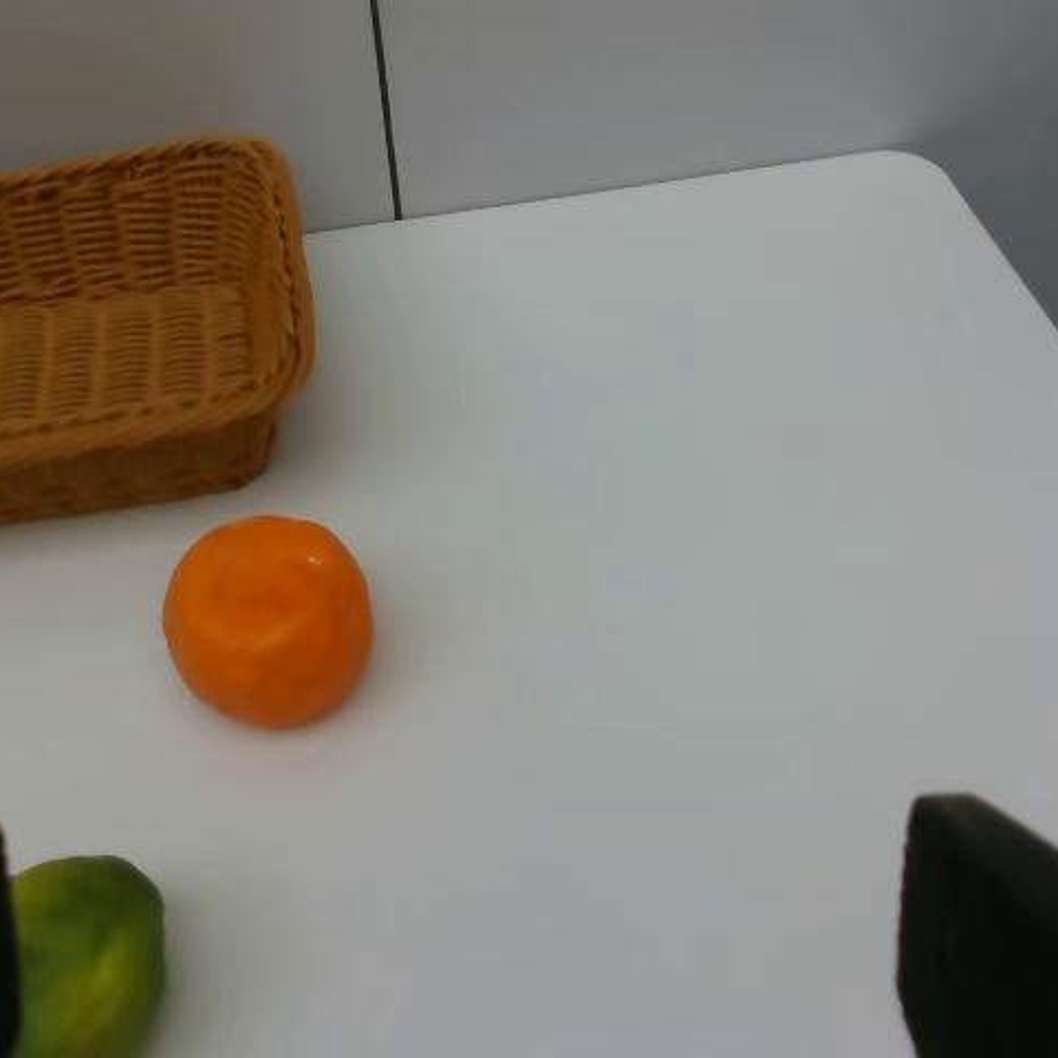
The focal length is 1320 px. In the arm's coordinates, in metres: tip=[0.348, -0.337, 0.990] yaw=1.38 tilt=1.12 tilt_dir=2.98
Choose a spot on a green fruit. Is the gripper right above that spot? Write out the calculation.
Green fruit: pixel (87, 955)
Spot straight below the gripper: below the picture
Offset right in the picture ≈ -0.107 m
Offset up in the picture ≈ 0.101 m
Picture right, in the arm's axes = (cos(yaw), sin(yaw)) = (cos(1.38), sin(1.38)) = (0.190, 0.982)
Picture up, in the arm's axes = (-sin(yaw), cos(yaw)) = (-0.982, 0.190)
Move = offset right · picture right + offset up · picture up = -0.107 · (0.190, 0.982) + 0.101 · (-0.982, 0.190) = (-0.120, -0.086) m
Goal = tip + move = (0.348, -0.337) + (-0.120, -0.086) = (0.228, -0.423) m
Length of the move = √((-0.120)² + (-0.086)²) = 0.148 m
Lined up (within 0.02 m)? 0.148 ≥ 0.02, so no
